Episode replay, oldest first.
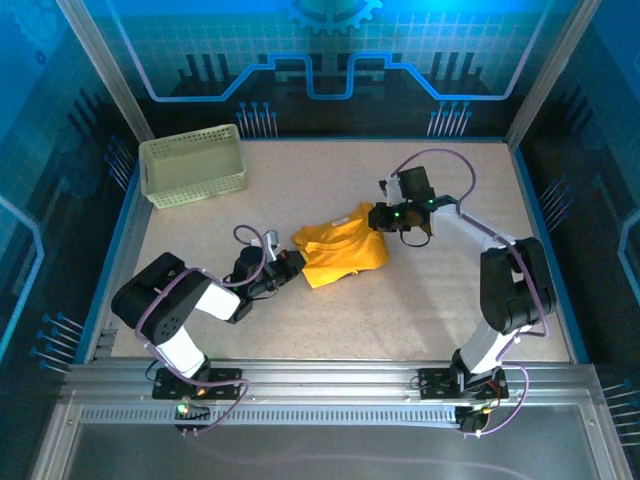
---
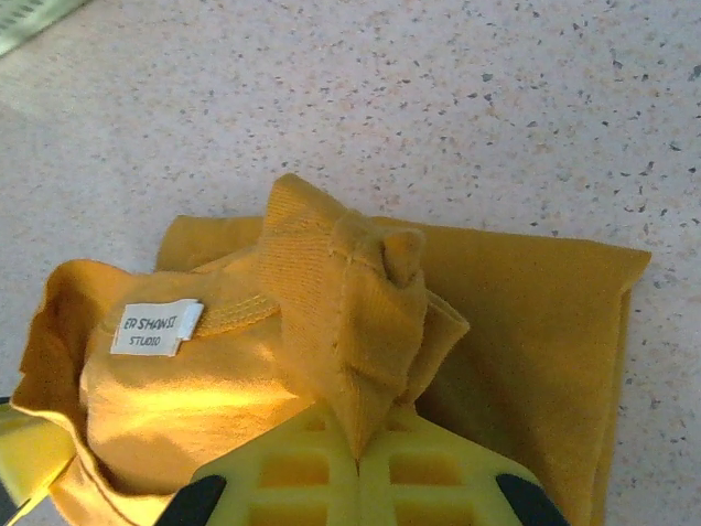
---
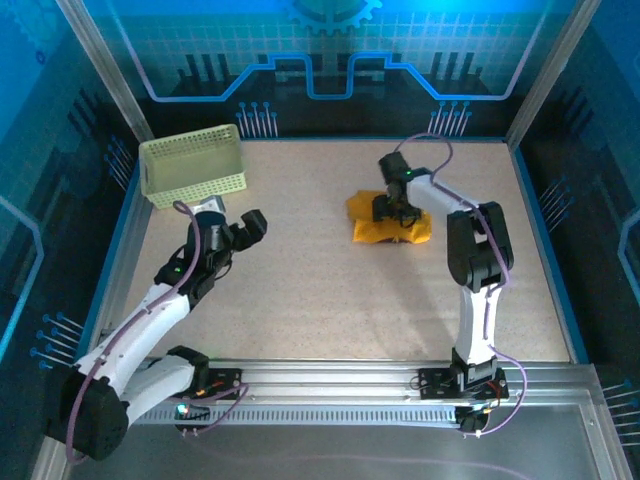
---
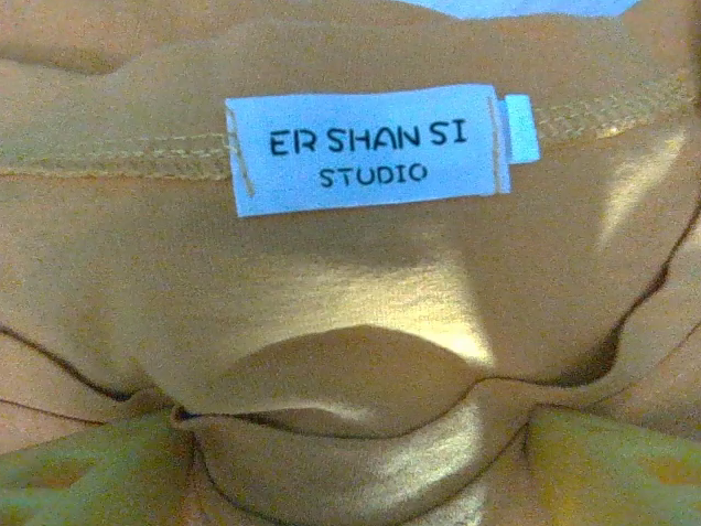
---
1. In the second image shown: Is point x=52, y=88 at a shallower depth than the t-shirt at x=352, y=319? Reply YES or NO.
NO.
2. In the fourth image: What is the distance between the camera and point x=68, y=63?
10.1 cm.
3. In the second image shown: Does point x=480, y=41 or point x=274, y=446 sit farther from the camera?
Point x=480, y=41.
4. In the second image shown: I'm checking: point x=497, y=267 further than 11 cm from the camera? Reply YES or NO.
YES.
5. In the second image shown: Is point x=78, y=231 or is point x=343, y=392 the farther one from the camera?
Point x=78, y=231.
